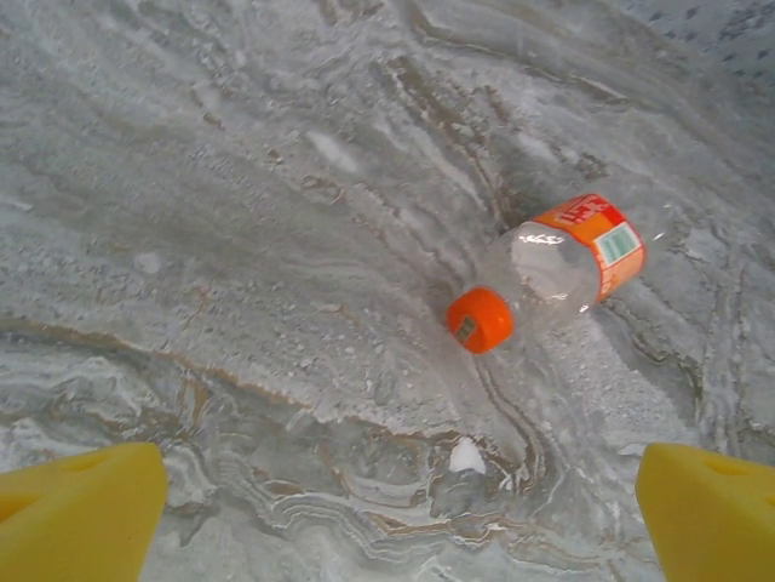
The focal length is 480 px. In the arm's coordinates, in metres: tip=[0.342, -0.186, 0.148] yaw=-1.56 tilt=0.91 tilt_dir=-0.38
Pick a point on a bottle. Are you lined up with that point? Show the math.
Bottle: at (563, 262)
Going straight down, the gripper lands at: (268, 473)
Gap right in the picture ~ 0.134 m
Gap up in the picture ~ 0.105 m
Picture right, in the arm's axes = (cos(yaw), sin(yaw)) = (cos(-1.56), sin(-1.56)) = (0.011, -1.000)
Picture up, in the arm's axes = (-sin(yaw), cos(yaw)) = (1.000, 0.011)
Move = gap right * picture right + gap up * picture up = 0.134 * (0.011, -1.000) + 0.105 * (1.000, 0.011) = (0.106, -0.133) m
Goal = tip + move = (0.342, -0.186) + (0.106, -0.133) = (0.448, -0.319) m
Distance to move = sqrt(0.106**2 + (-0.133)**2) = 0.170 m
Lined up (within 0.02 m)? 0.170 >= 0.02, so no
